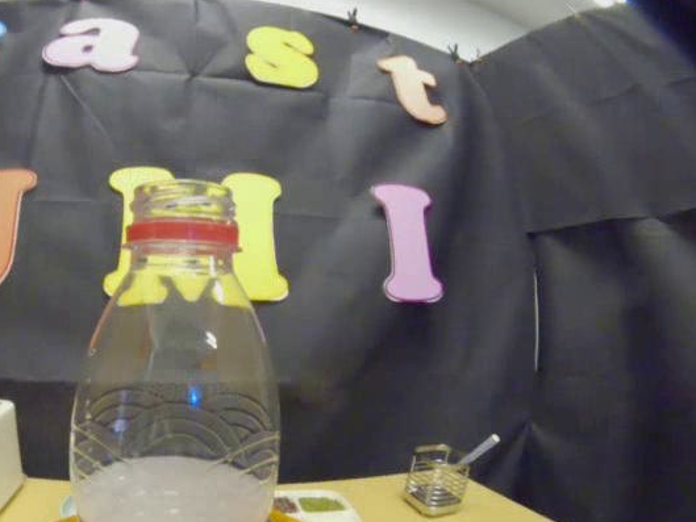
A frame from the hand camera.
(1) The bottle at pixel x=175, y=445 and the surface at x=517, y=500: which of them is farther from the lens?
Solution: The surface at x=517, y=500 is the farther one.
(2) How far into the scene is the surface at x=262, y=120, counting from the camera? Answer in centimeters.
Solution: Estimated at 94.6 centimeters.
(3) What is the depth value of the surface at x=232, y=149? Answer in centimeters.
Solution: Looks like 88.1 centimeters.
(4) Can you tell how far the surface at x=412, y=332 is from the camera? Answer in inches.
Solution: Estimated at 36.7 inches.
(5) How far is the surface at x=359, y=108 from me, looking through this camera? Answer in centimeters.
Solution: 108.8 centimeters or so.
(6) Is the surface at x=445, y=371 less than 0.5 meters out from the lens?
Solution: no
